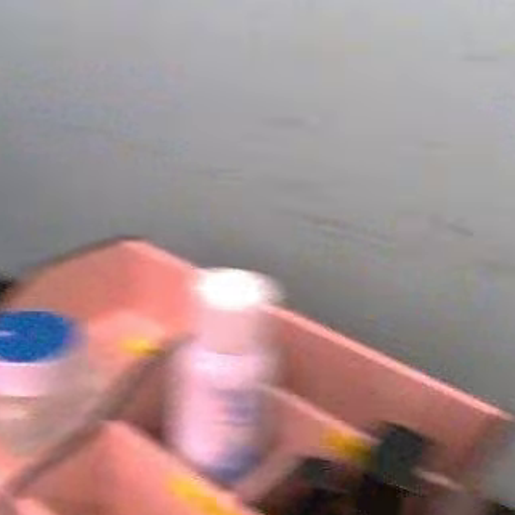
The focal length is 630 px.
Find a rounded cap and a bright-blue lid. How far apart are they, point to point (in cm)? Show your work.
Rounded cap: at (233, 296), depth ≈ 26.7 cm
Bright-blue lid: at (12, 336), depth ≈ 31.2 cm
Difference across the image ≈ 11.1 cm
Depth difference = 31.2 − 26.7 = 4.5 cm
Total distance = √(difference across the image² + depth difference²) = √(11.1² + 4.5²) = 12.0 cm
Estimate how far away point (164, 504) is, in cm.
31.5
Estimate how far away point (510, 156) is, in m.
0.350
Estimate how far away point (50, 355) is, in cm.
30.3
